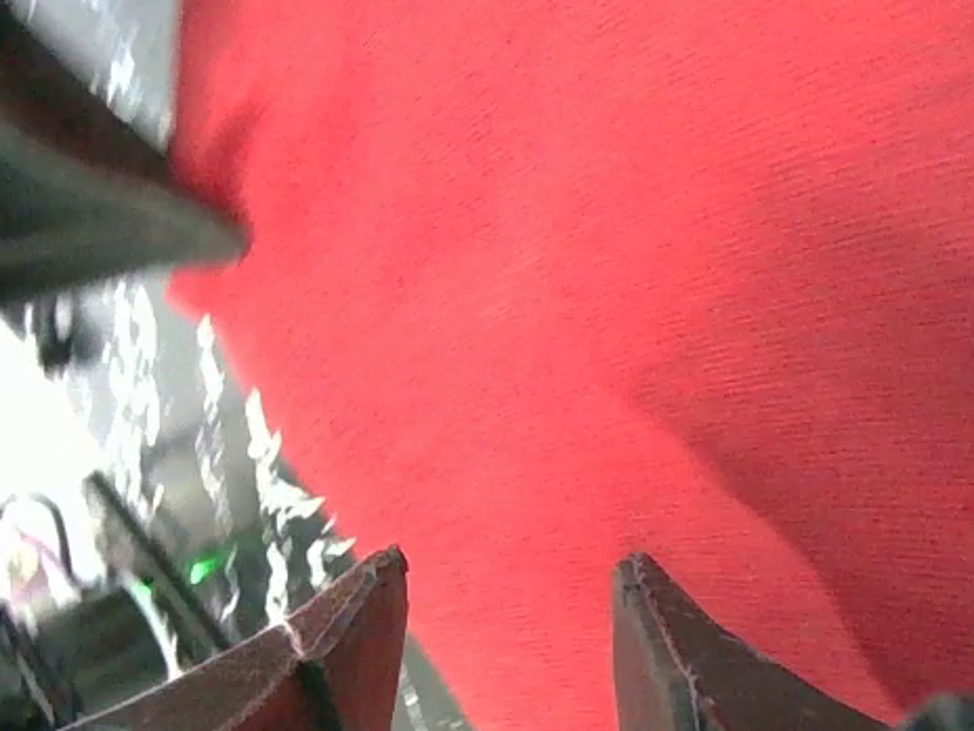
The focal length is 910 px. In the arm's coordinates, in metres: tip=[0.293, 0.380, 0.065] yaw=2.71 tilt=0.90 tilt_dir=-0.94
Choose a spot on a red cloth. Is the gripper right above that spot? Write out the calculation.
Red cloth: pixel (859, 274)
Spot straight below the gripper: (667, 483)
Error right in the picture ≈ 0.033 m
Error up in the picture ≈ 0.048 m
Picture right, in the arm's axes = (cos(yaw), sin(yaw)) = (cos(2.71), sin(2.71)) = (-0.908, 0.418)
Picture up, in the arm's axes = (-sin(yaw), cos(yaw)) = (-0.418, -0.908)
Move = error right · picture right + error up · picture up = 0.033 · (-0.908, 0.418) + 0.048 · (-0.418, -0.908) = (-0.050, -0.030) m
New position = tip + move = (0.293, 0.380) + (-0.050, -0.030) = (0.243, 0.350) m
Length of the move = √((-0.050)² + (-0.030)²) = 0.058 m
Lined up (within 0.02 m)? 0.058 ≥ 0.02, so no
